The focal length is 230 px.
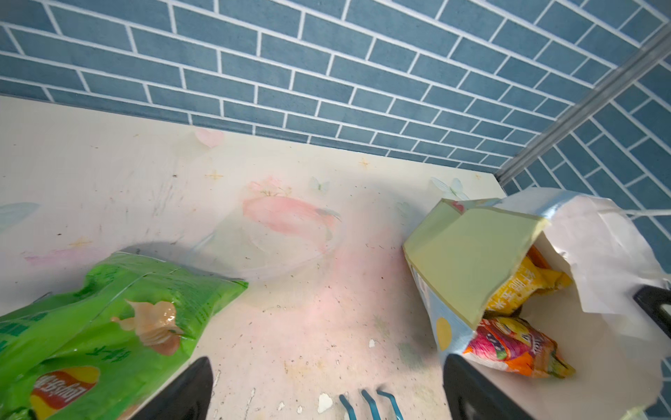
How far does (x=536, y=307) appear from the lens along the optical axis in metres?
0.343

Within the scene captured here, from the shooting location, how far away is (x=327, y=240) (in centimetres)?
41.5

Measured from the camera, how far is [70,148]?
1.159 feet

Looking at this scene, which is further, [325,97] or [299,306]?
[325,97]

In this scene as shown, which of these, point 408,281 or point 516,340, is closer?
point 516,340

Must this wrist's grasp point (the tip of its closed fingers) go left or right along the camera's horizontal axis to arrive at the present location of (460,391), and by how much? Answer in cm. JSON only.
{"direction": "right", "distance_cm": 4.8}

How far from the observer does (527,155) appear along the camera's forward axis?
67.9cm

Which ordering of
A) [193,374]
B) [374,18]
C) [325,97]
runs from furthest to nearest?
[325,97]
[374,18]
[193,374]

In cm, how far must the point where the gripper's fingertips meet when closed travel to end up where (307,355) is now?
24.5

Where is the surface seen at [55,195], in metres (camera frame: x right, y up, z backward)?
(-0.363, 0.044, -0.315)

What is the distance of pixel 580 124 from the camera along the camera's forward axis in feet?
1.925

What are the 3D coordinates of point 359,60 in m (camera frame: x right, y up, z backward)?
(0.058, 0.277, -0.413)

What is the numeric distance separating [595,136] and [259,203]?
795 mm

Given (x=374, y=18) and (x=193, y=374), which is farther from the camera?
(x=374, y=18)

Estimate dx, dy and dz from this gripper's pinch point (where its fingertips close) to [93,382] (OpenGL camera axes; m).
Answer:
(-0.157, -0.045, -0.064)

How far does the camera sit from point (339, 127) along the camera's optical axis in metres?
0.522

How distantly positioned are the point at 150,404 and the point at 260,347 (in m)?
0.250

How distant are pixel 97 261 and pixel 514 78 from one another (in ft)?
2.551

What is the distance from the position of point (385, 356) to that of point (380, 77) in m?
0.451

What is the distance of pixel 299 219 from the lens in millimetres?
416

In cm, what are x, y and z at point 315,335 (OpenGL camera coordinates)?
(-1.6, -13.9, -33.1)

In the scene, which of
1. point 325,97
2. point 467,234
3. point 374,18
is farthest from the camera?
point 325,97

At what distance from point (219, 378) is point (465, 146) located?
28.07 inches

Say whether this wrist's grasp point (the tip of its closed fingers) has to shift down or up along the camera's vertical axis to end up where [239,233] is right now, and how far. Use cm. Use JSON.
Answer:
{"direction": "up", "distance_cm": 4.5}

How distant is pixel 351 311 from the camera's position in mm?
365

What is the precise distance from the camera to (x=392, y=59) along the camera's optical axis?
16.52 inches

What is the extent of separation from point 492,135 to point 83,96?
0.877 meters
